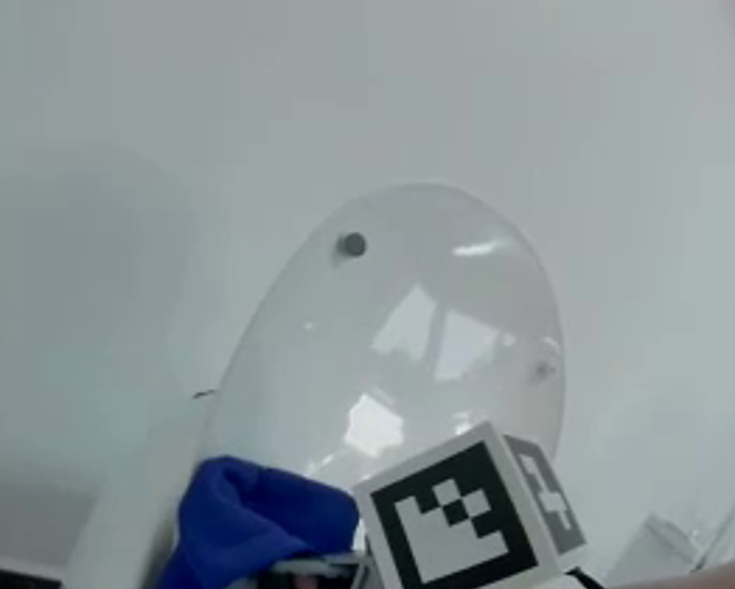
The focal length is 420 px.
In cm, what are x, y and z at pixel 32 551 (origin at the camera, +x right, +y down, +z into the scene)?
(-50.2, 39.3, 43.4)

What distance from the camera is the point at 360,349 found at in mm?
330

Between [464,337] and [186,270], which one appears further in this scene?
[186,270]

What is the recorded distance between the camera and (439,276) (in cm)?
36.4

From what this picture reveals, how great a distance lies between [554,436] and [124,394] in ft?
1.720

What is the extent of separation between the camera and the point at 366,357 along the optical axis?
1.103ft

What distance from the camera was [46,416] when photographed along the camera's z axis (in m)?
0.442

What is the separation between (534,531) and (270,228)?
0.505 metres

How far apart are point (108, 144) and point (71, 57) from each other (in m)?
0.119

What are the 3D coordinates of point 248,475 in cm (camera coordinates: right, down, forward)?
(-6.9, 11.3, 24.7)

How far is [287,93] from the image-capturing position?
0.577 metres

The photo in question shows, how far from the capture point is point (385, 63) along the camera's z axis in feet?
2.128

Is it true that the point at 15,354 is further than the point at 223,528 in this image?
Yes

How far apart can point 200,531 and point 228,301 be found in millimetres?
401

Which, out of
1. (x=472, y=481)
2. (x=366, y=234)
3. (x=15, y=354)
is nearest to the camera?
(x=472, y=481)

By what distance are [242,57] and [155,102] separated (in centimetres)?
12.7

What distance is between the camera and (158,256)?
510 millimetres

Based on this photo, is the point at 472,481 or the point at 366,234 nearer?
the point at 472,481

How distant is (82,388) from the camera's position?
46.8cm

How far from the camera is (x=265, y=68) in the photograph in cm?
55.7

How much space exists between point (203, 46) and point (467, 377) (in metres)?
0.486

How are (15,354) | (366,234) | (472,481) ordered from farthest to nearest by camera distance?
(15,354)
(366,234)
(472,481)

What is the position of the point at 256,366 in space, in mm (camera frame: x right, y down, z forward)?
(-68, 44, 268)
